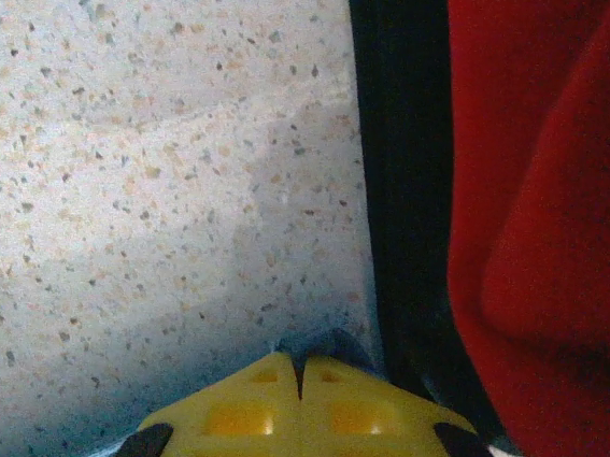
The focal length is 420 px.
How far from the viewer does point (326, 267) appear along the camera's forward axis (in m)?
0.12

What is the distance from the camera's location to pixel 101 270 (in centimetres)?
12.7

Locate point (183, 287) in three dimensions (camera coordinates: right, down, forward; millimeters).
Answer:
(-37, 18, 127)

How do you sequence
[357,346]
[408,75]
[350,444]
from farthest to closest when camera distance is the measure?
[357,346] > [408,75] > [350,444]

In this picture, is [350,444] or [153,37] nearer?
[350,444]

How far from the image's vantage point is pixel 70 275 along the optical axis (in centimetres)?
12.7

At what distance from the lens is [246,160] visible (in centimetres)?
11.9

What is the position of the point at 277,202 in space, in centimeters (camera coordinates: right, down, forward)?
(-0.8, -0.7, 12.1)

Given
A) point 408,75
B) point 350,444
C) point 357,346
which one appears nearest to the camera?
point 350,444

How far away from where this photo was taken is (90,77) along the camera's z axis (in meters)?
0.12

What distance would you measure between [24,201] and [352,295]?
0.335 feet

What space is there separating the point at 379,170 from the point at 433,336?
0.05 metres

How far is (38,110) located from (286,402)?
10.8 centimetres

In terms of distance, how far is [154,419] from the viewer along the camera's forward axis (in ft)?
0.21

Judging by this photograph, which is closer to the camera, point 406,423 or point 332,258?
point 406,423

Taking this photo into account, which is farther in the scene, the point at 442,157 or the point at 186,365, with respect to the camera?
the point at 186,365

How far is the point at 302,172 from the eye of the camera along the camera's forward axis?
0.12 metres

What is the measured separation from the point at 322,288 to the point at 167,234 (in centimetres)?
4.9

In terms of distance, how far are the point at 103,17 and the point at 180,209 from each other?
5.7 centimetres

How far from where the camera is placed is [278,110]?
116mm

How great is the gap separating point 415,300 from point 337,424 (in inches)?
2.17

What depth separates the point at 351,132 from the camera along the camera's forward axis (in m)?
0.12

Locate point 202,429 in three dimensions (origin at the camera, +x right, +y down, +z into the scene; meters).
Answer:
(-0.016, 0.031, 0.064)
